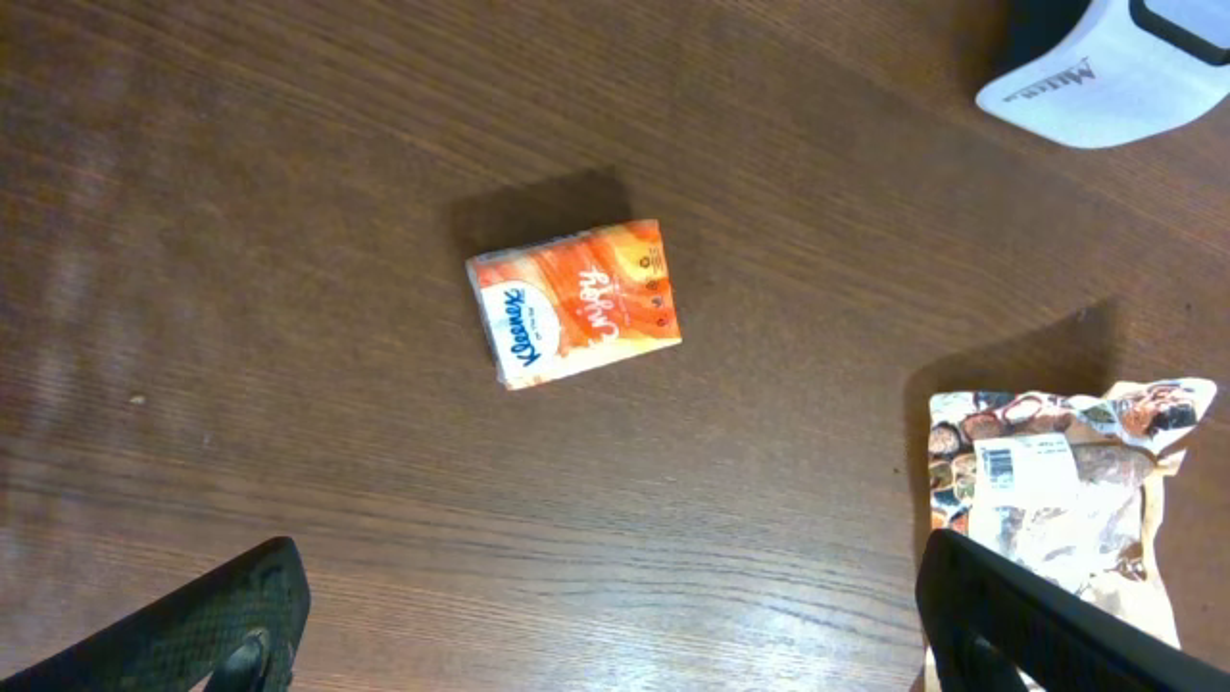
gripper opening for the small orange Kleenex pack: 5.1 centimeters
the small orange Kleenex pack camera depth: 24.1 centimeters
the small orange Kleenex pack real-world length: 7.4 centimeters
